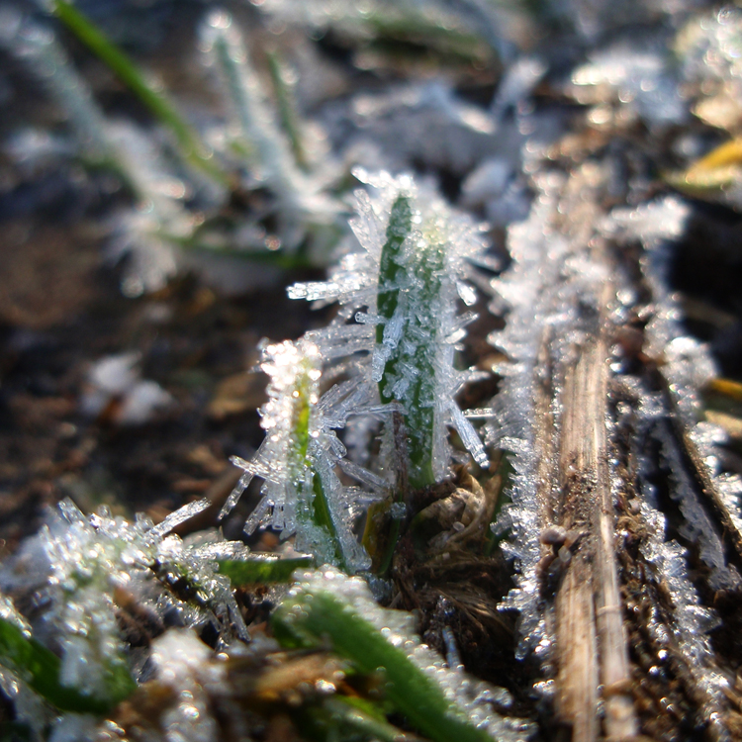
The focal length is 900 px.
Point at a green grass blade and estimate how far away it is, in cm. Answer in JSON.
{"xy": [412, 330], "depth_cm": 6.1}
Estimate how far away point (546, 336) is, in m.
0.073
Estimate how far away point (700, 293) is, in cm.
8.9
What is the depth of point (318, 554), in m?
0.058
